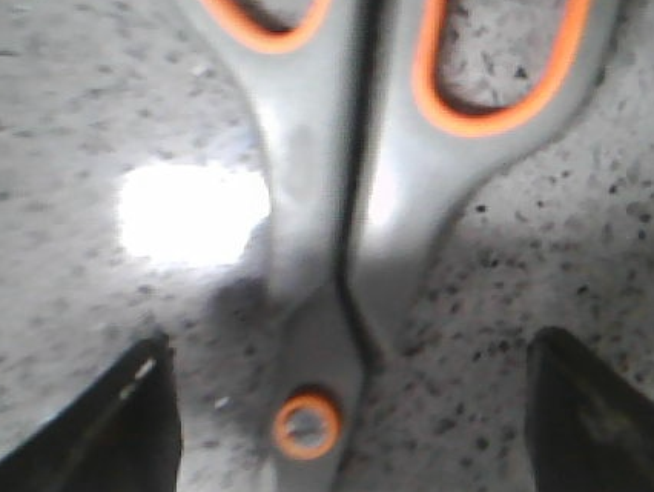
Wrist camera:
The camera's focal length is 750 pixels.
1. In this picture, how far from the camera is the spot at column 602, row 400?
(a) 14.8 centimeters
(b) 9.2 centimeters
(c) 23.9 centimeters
(b) 9.2 centimeters
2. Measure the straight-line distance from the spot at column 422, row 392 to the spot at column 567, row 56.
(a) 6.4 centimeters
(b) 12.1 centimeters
(a) 6.4 centimeters
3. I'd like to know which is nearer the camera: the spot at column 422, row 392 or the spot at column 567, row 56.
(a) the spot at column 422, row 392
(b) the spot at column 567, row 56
(b) the spot at column 567, row 56
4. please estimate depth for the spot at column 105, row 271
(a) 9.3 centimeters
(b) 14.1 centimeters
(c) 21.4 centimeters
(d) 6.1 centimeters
(b) 14.1 centimeters
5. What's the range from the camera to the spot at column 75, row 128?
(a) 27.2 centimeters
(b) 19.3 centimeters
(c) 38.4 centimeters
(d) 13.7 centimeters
(d) 13.7 centimeters
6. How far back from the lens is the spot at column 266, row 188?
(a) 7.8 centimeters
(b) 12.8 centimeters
(b) 12.8 centimeters
